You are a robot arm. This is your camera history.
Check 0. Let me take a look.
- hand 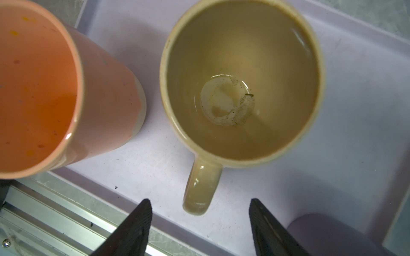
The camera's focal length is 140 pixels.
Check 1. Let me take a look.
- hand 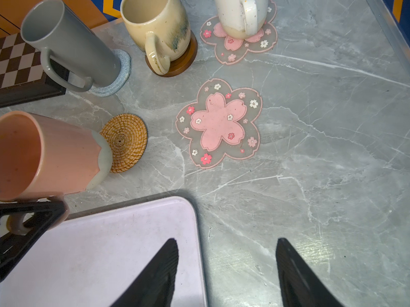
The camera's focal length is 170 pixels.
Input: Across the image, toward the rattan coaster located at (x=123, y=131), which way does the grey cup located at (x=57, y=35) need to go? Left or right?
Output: Right.
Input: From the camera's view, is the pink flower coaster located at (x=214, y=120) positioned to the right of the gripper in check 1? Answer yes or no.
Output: No.
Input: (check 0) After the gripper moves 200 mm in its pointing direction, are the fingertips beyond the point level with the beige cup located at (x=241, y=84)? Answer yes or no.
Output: Yes.
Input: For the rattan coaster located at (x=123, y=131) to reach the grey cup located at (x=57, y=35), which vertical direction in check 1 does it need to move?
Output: Up.
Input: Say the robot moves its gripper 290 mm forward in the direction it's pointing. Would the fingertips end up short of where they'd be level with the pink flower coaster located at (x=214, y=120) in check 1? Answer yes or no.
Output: No.
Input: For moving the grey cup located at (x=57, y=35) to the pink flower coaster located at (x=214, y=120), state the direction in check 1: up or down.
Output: Down.
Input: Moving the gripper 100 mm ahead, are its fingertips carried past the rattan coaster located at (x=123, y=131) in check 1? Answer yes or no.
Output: No.
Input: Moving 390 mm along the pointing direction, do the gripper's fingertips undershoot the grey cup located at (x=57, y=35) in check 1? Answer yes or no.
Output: No.
